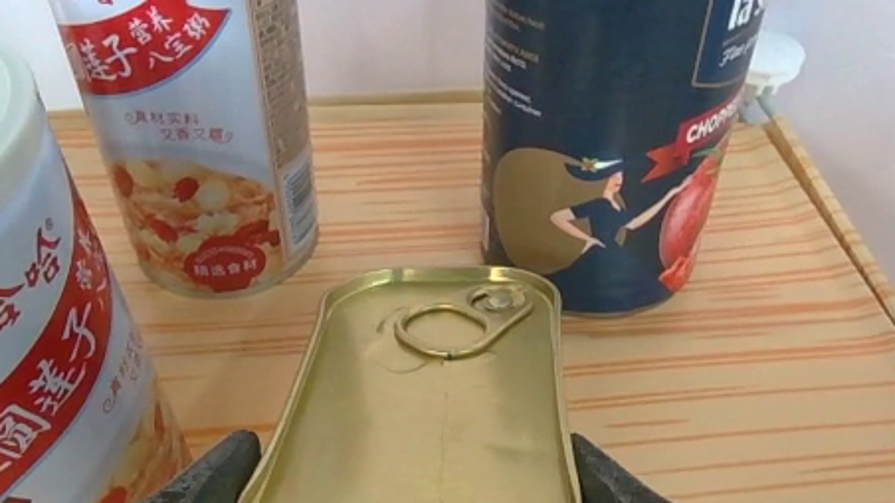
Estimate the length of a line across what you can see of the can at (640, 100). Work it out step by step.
Actual size ≈ 6.8 cm
Opposite edges: (485, 99), (738, 102)
Size in the image = √((738 − 485)² + (102 − 99)²) = 253 px
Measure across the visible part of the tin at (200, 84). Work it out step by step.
Actual size ≈ 6.0 cm
Opposite edges: (84, 96), (303, 74)
Size in the image = √((303 − 84)² + (96 − 74)²) = 220 px
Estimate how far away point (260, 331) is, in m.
0.245
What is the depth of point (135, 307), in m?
0.252
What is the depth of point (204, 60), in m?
0.197
